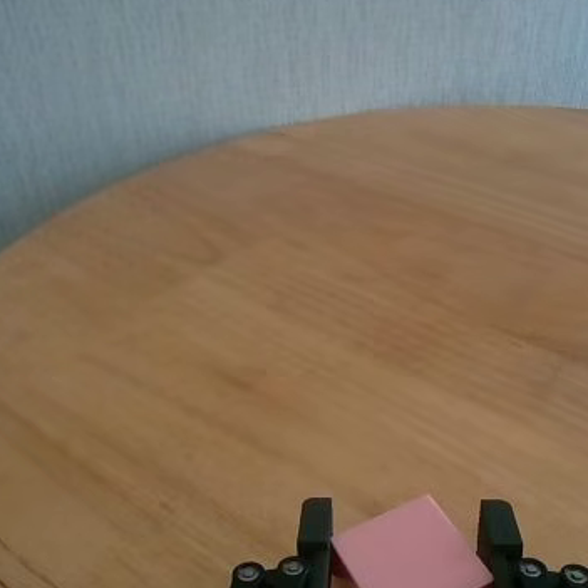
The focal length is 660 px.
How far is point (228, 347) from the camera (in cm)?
27.0
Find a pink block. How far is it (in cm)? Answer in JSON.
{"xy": [412, 585], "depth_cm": 15.3}
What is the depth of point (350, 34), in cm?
44.3
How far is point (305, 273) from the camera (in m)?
0.314
